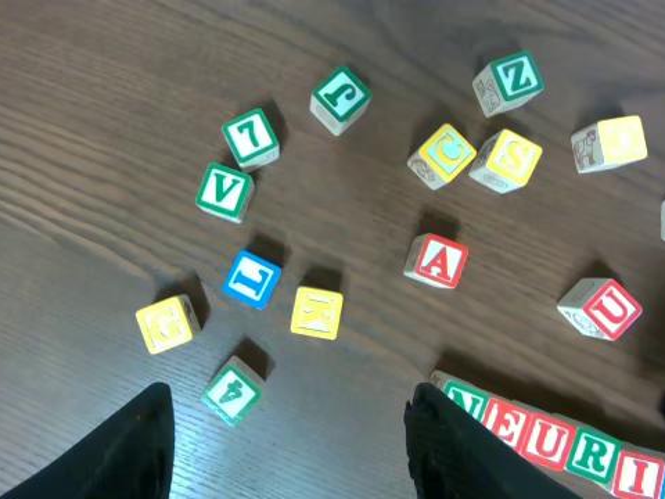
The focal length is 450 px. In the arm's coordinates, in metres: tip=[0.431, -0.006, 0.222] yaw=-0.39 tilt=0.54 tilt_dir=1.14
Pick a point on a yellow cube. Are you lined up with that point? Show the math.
Yellow cube: pixel (319, 302)
Where the gripper would land: (277, 323)
Gap right in the picture ≈ 0.027 m
Gap up in the picture ≈ 0.015 m
Picture right, in the arm's axes = (cos(yaw), sin(yaw)) = (cos(-0.39), sin(-0.39)) = (0.925, -0.380)
Picture up, in the arm's axes = (-sin(yaw), cos(yaw)) = (0.380, 0.925)
Move = gap right * picture right + gap up * picture up = 0.027 * (0.925, -0.380) + 0.015 * (0.380, 0.925) = (0.031, 0.004) m
Goal = tip + move = (0.431, -0.006) + (0.031, 0.004) = (0.462, -0.002) m
Length of the move = sqrt(0.031^2 + 0.004^2) = 0.031 m
Lined up (within 0.02 m)? 0.031 >= 0.02, so no
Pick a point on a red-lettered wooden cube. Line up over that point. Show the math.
Red-lettered wooden cube: pixel (437, 258)
Where the gripper would land: (277, 323)
Gap right in the picture ≈ 0.104 m
Gap up in the picture ≈ 0.045 m
Picture right, in the arm's axes = (cos(yaw), sin(yaw)) = (cos(-0.39), sin(-0.39)) = (0.925, -0.380)
Picture up, in the arm's axes = (-sin(yaw), cos(yaw)) = (0.380, 0.925)
Move = gap right * picture right + gap up * picture up = 0.104 * (0.925, -0.380) + 0.045 * (0.380, 0.925) = (0.113, 0.002) m
Goal = tip + move = (0.431, -0.006) + (0.113, 0.002) = (0.544, -0.004) m
Length of the move = sqrt(0.113^2 + 0.002^2) = 0.113 m
Already lined up (within 0.02 m)? 0.113 >= 0.02, so no
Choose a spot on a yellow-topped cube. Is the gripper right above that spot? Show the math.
Yellow-topped cube: pixel (507, 160)
Where the gripper would land: (277, 323)
Gap right in the picture ≈ 0.152 m
Gap up in the picture ≈ 0.111 m
Picture right, in the arm's axes = (cos(yaw), sin(yaw)) = (cos(-0.39), sin(-0.39)) = (0.925, -0.380)
Picture up, in the arm's axes = (-sin(yaw), cos(yaw)) = (0.380, 0.925)
Move = gap right * picture right + gap up * picture up = 0.152 * (0.925, -0.380) + 0.111 * (0.380, 0.925) = (0.183, 0.045) m
Goal = tip + move = (0.431, -0.006) + (0.183, 0.045) = (0.614, 0.039) m
Length of the move = sqrt(0.183^2 + 0.045^2) = 0.188 m
Lined up (within 0.02 m)? 0.188 >= 0.02, so no
